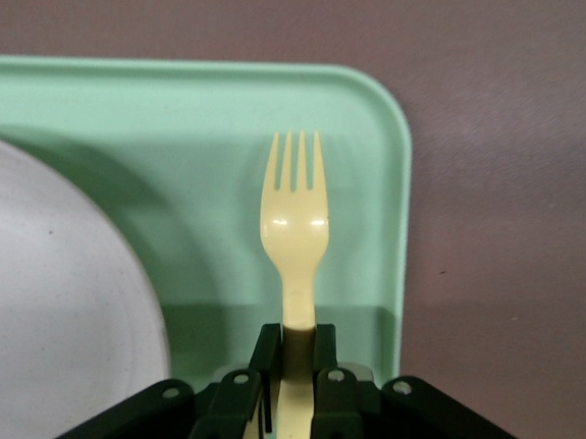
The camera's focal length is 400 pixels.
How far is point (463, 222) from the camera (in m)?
0.176
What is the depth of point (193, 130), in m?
0.167
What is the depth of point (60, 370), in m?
0.177
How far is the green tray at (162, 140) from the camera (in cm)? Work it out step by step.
Physical span ≈ 14.4 cm
Opposite edges: (195, 386), (204, 62)
Apparent span = √((204 - 195)² + (386 - 62)²) = 324 px
Depth = focal length × physical span / apparent span = 400 × 14.4 / 324 = 17.8 cm
